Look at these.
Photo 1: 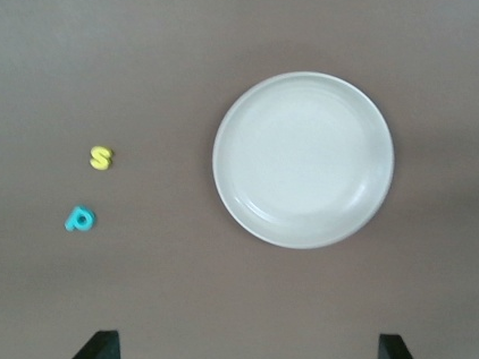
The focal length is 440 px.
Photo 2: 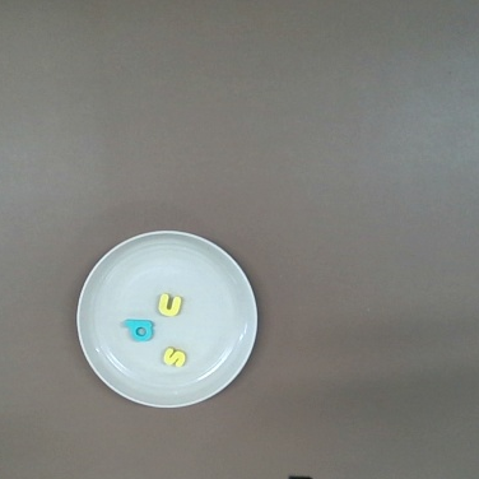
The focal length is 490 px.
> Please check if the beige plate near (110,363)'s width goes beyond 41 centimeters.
No
